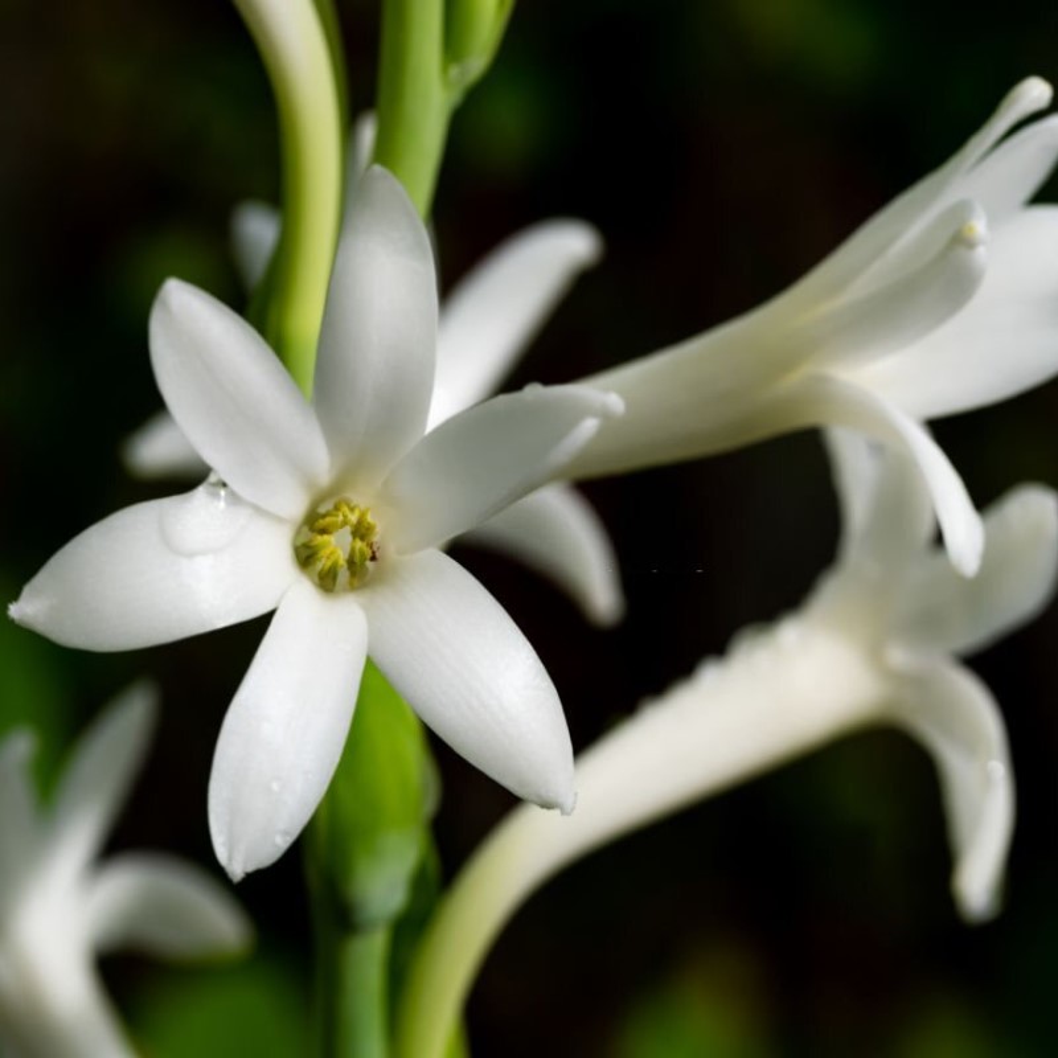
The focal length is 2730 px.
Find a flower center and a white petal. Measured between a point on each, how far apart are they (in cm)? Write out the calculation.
Flower center: pixel (337, 545), depth ≈ 16.1 cm
White petal: pixel (377, 332), depth ≈ 15.3 cm
Offset in the image plane ≈ 1.2 cm
Depth offset = 16.1 - 15.3 = 0.8 cm
Total distance = √(offset in the image plane² + depth offset²) = √(1.2² + 0.8²) = 1.4 cm
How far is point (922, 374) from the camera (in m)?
0.174
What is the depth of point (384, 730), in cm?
17.5
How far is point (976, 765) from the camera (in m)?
0.193
